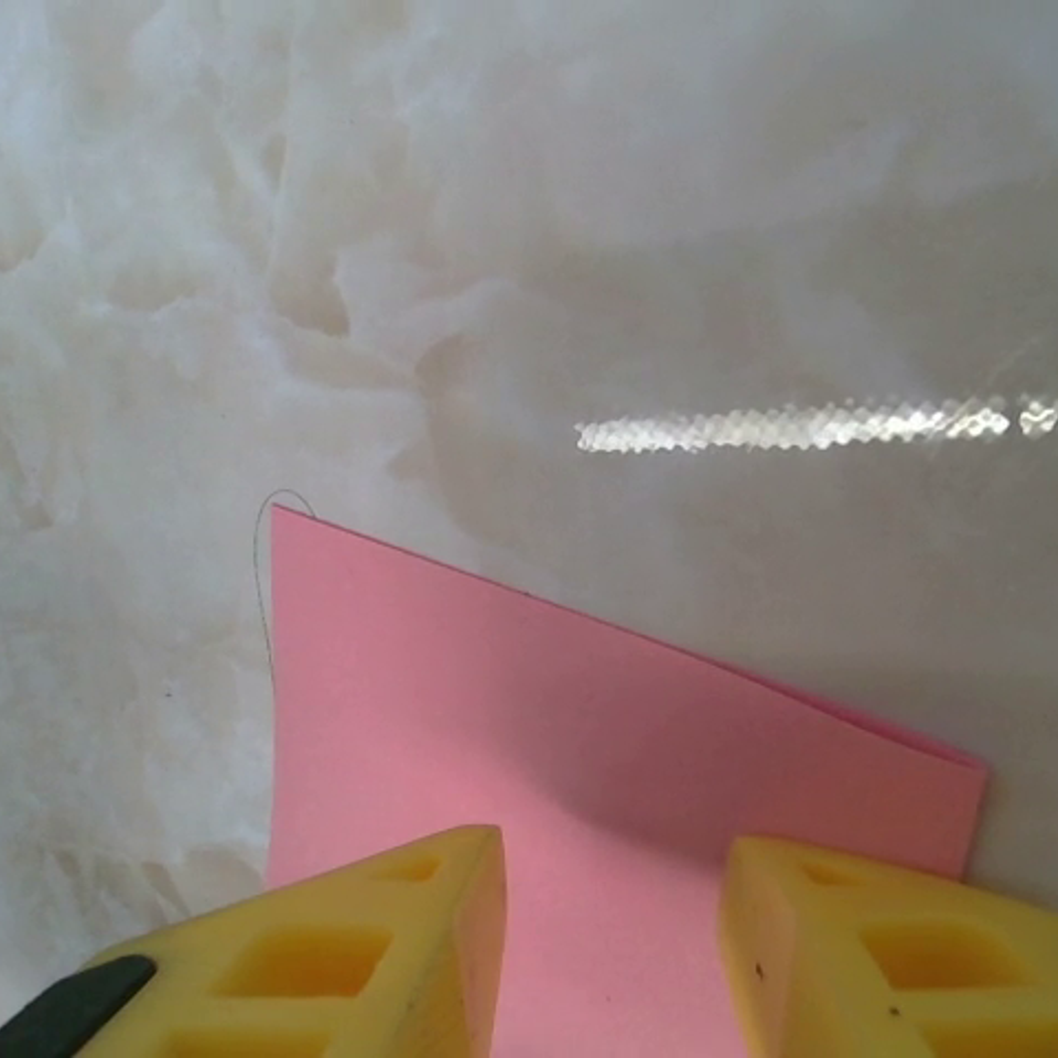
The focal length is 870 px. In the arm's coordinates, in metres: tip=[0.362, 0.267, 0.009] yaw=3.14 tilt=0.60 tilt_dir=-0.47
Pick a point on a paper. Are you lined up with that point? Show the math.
Paper: pixel (444, 699)
Spot straight below the gripper: (648, 848)
Offset right in the picture ≈ -0.029 m
Offset up in the picture ≈ 0.012 m
Picture right, in the arm's axes = (cos(yaw), sin(yaw)) = (cos(3.14), sin(3.14)) = (-1.000, 0.002)
Picture up, in the arm's axes = (-sin(yaw), cos(yaw)) = (-0.002, -1.000)
Move = offset right × picture right + offset up × picture up = -0.029 × (-1.000, 0.002) + 0.012 × (-0.002, -1.000) = (0.029, -0.012) m
Goal = tip + move = (0.362, 0.267) + (0.029, -0.012) = (0.391, 0.255) m
Distance to move = √(0.029² + (-0.012)²) = 0.031 m
Lined up (within 0.02 m)? 0.031 ≥ 0.02, so no
